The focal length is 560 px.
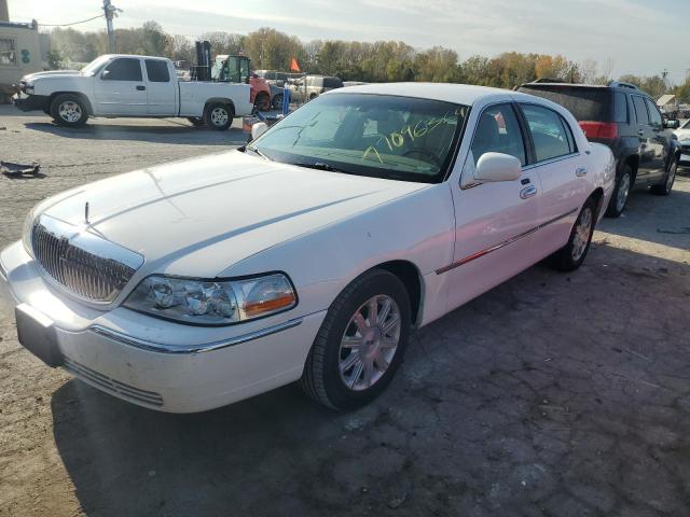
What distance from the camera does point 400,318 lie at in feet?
10.2

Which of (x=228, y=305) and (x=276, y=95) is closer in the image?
(x=228, y=305)

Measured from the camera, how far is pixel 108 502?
91.1 inches

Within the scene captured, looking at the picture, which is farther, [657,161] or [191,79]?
[191,79]

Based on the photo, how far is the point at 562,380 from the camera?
347 centimetres

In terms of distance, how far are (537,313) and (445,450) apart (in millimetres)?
2092

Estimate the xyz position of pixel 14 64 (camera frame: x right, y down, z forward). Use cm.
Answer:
(-1350, -795, 2306)

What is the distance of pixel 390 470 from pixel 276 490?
0.53m

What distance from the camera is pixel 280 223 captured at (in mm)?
2611

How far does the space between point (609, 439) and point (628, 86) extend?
685 centimetres

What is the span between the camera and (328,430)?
286 centimetres

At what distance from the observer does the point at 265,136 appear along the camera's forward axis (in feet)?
13.8

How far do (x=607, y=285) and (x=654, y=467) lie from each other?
2.76 m

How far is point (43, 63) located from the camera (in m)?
24.4

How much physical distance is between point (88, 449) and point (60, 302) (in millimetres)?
696

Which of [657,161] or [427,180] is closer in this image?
[427,180]

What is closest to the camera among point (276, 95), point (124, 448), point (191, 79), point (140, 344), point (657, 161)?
point (140, 344)

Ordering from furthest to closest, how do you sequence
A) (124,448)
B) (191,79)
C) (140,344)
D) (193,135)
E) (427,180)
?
(191,79), (193,135), (427,180), (124,448), (140,344)

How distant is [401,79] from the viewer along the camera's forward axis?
199 ft

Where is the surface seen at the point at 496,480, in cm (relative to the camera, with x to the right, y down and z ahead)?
(69, 101, 256)

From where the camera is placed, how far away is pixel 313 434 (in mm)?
2816

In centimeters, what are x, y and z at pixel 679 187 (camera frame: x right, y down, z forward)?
(677, -143, 1141)

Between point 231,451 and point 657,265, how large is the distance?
16.7 ft
